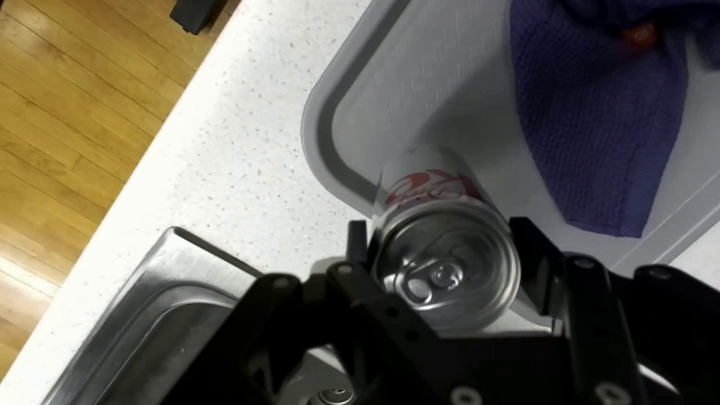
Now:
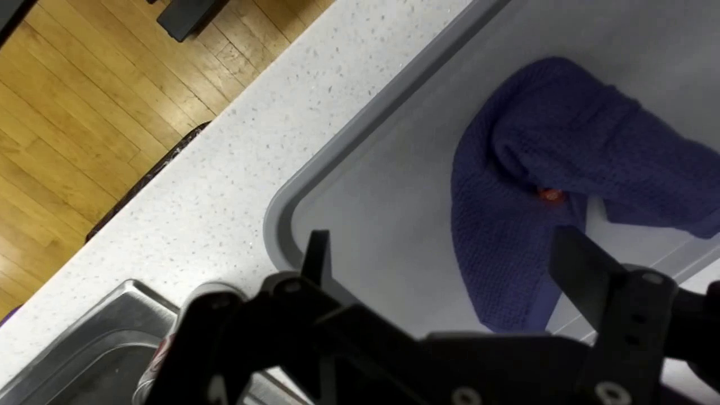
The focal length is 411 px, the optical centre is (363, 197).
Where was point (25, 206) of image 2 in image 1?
[80, 225]
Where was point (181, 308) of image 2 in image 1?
[230, 254]
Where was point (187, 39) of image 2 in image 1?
[202, 32]
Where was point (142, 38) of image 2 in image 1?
[159, 39]
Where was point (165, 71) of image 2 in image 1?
[186, 68]
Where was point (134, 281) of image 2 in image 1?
[176, 229]
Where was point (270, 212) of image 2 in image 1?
[306, 123]
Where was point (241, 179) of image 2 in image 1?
[269, 89]
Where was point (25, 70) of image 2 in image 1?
[57, 91]
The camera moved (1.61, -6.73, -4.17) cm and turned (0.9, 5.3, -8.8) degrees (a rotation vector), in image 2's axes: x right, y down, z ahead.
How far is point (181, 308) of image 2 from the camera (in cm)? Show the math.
Match in image 1: (230, 254)
Lens distortion: small
Corrected for the turn = (230, 254) rotated by (-0.9, -5.3, 8.8) degrees = (178, 238)
Parallax in y = 238 - 308 = -70 px
Pixels from centre = 238 - 197 = 41 px
Depth = (focal length * move down - pixels from centre * move ahead) / parallax = (411 * (-6.73) - 41 * (-4.17)) / (-70) = (-2766.03 - (-170.97)) / (-70) = -2595.06 / (-70) = 37.1 cm
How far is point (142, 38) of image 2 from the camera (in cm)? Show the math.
Match in image 1: (159, 39)
Lens distortion: small
Corrected for the turn = (159, 39) rotated by (-0.9, -5.3, 8.8) degrees = (139, 5)
Parallax in y = 5 - 38 = -33 px
Pixels from centre = 5 - 197 = -192 px
Depth = (focal length * move down - pixels from centre * move ahead) / parallax = (411 * (-6.73) - (-192) * (-4.17)) / (-33) = (-2766.03 - 800.64) / (-33) = -3566.67 / (-33) = 108.1 cm
